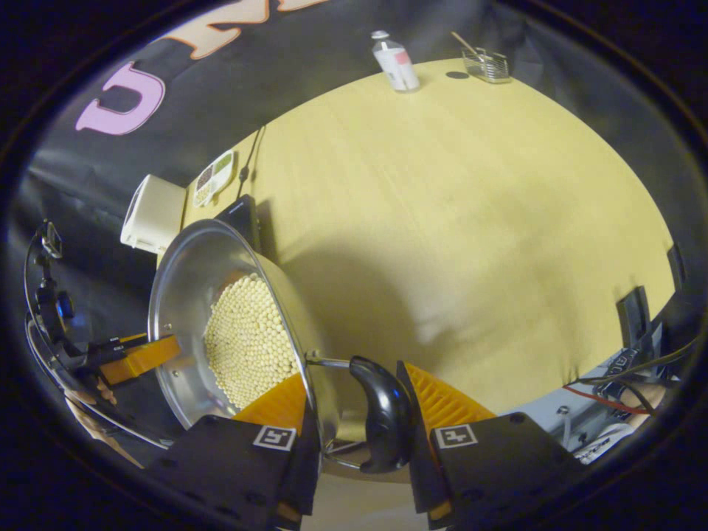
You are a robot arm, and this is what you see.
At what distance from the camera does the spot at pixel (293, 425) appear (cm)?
7.4
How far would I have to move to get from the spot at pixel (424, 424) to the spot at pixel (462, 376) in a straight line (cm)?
18.5
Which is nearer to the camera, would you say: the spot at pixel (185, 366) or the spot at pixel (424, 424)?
spot at pixel (424, 424)
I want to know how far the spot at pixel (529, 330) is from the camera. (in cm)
20.1
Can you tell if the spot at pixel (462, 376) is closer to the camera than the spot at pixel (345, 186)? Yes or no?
yes
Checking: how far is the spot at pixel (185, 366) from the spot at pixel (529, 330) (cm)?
44.3
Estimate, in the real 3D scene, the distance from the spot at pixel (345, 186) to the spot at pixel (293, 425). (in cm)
34.7
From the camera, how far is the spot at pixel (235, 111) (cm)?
43.3
